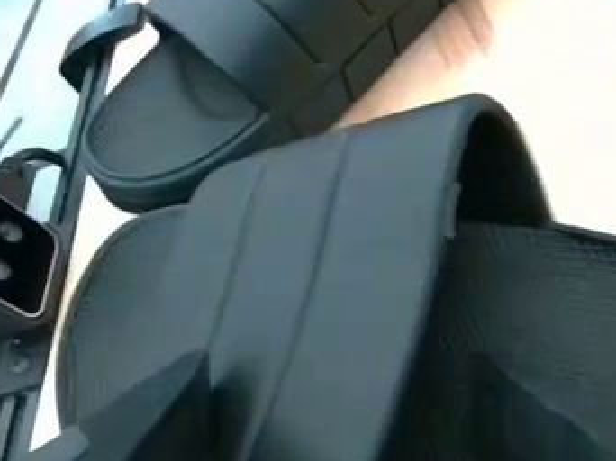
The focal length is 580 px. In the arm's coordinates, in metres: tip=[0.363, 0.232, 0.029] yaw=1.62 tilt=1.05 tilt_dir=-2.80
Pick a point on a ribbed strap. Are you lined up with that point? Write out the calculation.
Ribbed strap: pixel (371, 254)
Going straight down, the gripper lands at: (341, 370)
Offset right in the image ~ 0.014 m
Offset up in the image ~ 0.008 m
Image right, in the arm's axes = (cos(yaw), sin(yaw)) = (cos(1.62), sin(1.62)) = (-0.049, 0.999)
Image up, in the arm's axes = (-sin(yaw), cos(yaw)) = (-0.999, -0.049)
Move = offset right * image right + offset up * image up = 0.014 * (-0.049, 0.999) + 0.008 * (-0.999, -0.049) = (-0.009, 0.014) m
Goal = tip + move = (0.363, 0.232) + (-0.009, 0.014) = (0.354, 0.246) m
Length of the move = sqrt((-0.009)**2 + 0.014**2) = 0.017 m
Lined up (within 0.02 m)? 0.017 < 0.02, so yes
